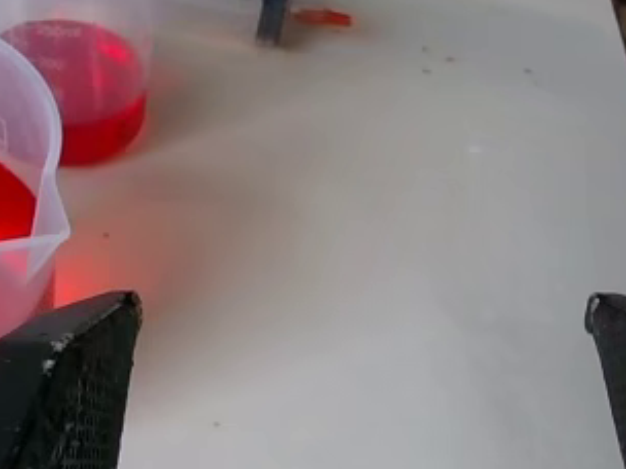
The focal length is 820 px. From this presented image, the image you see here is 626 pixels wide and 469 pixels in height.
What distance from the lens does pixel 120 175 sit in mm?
327

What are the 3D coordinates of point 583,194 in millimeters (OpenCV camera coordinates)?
(126, -18, 385)

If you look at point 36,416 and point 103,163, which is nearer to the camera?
point 36,416

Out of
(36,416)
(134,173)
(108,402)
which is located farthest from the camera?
(134,173)

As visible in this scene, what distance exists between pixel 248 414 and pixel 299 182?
0.114 m

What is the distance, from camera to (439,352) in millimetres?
304

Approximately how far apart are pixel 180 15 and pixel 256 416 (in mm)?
220

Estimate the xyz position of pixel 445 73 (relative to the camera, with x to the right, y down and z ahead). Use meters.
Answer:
(0.068, -0.083, 0.423)

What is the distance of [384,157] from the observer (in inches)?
14.54

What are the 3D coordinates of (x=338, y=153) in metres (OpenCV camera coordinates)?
(0.011, -0.036, 0.364)

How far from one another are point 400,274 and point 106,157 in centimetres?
12.8

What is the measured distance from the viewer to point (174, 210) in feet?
1.054

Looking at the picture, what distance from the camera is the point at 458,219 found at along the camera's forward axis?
13.94 inches

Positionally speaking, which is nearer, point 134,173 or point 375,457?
point 375,457

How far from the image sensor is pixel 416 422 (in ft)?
0.928

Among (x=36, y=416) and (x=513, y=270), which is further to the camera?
(x=513, y=270)

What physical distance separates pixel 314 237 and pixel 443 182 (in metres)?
0.074

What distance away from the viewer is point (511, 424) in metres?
0.291

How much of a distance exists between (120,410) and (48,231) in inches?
4.09

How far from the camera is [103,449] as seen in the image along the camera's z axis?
84 millimetres

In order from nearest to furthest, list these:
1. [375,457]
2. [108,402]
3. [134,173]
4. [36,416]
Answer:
[36,416], [108,402], [375,457], [134,173]

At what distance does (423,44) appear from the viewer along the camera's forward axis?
17.14 inches

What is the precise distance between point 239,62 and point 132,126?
7.7cm
